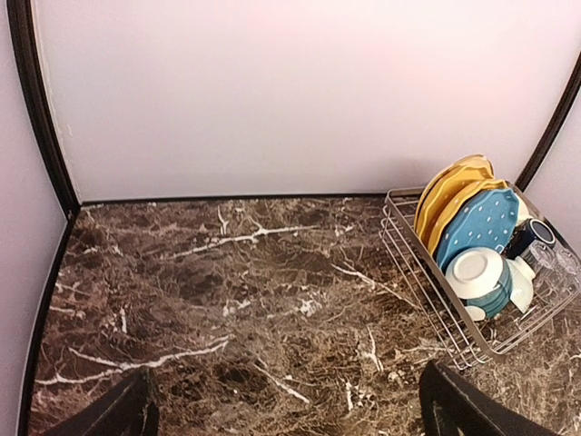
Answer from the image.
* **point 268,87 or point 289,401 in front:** Point 289,401.
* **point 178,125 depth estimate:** 0.503 meters.
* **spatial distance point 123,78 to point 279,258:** 0.392 meters.
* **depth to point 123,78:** 0.423 meters.
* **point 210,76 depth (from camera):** 0.456 meters.
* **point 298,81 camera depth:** 0.488 meters.
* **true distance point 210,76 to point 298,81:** 0.146 meters.
